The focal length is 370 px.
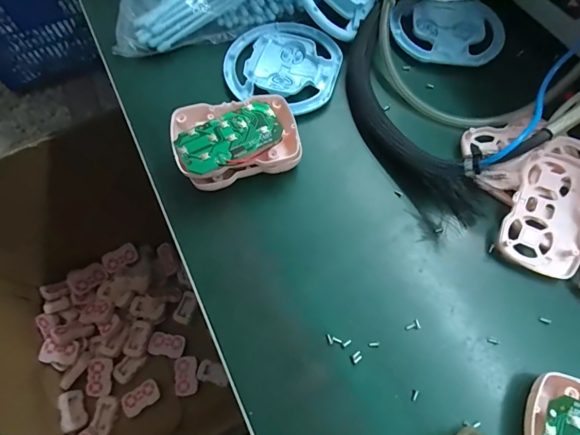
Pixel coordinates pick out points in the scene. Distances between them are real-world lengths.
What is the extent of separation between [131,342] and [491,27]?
0.942 m

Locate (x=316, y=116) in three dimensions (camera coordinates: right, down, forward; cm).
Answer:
(2.2, -8.7, 31.5)

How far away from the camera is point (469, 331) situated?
0.247 m

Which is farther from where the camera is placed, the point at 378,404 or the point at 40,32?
the point at 40,32

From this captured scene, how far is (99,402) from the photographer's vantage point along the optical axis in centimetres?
86.0

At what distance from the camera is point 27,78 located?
140.7 cm

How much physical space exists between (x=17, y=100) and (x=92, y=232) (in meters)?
0.855

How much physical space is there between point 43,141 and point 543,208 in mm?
685

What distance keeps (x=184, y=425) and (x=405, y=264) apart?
0.820 metres

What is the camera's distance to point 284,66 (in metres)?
0.334

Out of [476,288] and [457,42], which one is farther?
[457,42]

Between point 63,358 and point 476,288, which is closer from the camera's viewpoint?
point 476,288

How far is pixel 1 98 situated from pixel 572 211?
1764mm

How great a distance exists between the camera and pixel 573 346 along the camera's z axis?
0.243 metres

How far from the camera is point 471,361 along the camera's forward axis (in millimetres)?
239

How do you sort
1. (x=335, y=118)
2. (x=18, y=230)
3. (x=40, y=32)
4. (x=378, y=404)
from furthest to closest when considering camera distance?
(x=40, y=32), (x=18, y=230), (x=335, y=118), (x=378, y=404)

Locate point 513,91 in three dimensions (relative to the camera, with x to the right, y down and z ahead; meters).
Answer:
(0.198, -0.111, 0.325)

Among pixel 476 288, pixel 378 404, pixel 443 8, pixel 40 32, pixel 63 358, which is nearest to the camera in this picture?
pixel 378 404

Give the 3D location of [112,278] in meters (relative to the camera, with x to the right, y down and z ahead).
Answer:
(-0.468, 0.160, 0.965)

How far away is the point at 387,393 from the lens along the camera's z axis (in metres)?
0.230

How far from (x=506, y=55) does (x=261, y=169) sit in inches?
10.22

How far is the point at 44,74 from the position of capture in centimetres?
138.8

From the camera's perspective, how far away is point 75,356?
2.852ft
